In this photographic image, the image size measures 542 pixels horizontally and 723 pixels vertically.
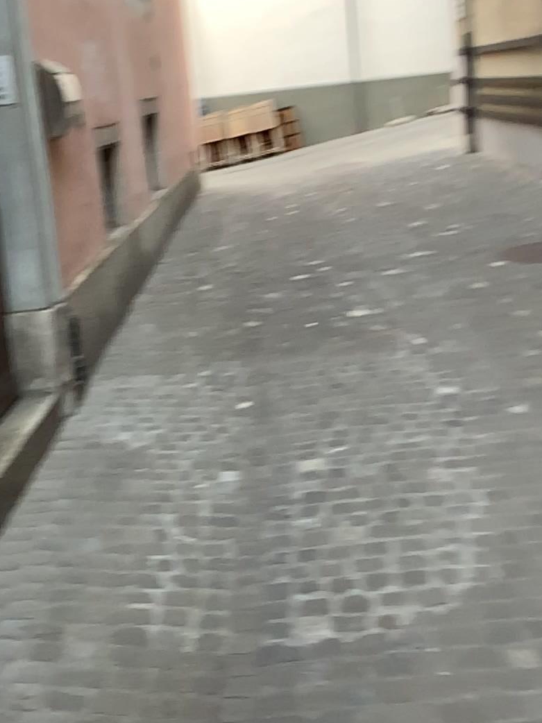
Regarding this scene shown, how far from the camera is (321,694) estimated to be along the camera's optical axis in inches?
105

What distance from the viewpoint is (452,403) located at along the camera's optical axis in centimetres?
451

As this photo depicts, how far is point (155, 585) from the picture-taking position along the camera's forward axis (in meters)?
3.21

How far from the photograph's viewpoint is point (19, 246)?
4347mm

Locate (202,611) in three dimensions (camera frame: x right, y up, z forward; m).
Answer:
(-0.19, -0.67, 3.07)

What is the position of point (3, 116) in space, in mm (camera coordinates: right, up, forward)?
(-1019, 932, 4168)

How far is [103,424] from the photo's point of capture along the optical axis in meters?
4.49

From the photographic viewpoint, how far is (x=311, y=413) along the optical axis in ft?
15.0

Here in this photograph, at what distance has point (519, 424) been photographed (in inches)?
165

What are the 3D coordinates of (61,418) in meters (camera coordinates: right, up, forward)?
(-0.84, -0.23, 4.49)

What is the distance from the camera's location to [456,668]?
2712mm

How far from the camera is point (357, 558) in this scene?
3300mm
